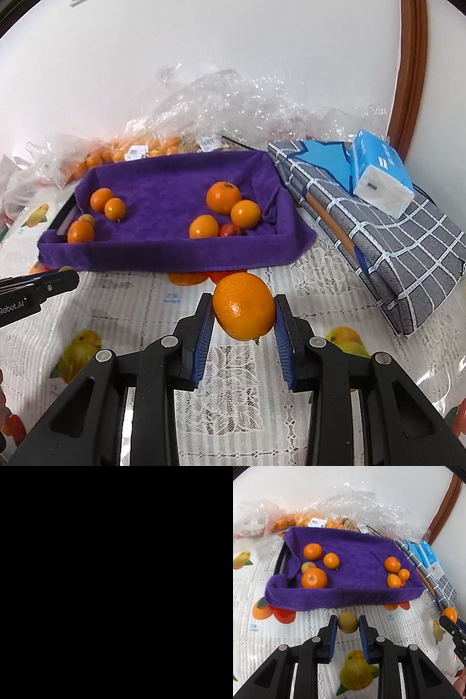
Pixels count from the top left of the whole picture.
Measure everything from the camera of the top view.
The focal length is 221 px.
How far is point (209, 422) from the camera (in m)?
0.124
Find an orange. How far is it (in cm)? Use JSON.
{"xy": [244, 305], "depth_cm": 10.4}
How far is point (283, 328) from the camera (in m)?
0.091
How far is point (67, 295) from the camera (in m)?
0.194
